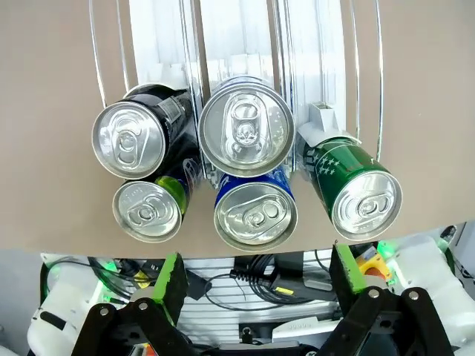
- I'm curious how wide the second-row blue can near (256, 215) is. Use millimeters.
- 50 mm
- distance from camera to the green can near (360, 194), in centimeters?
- 15.6 cm
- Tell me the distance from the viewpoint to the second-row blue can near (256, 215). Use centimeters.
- 16.2 cm
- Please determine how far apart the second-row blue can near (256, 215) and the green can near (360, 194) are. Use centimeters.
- 6.7 cm
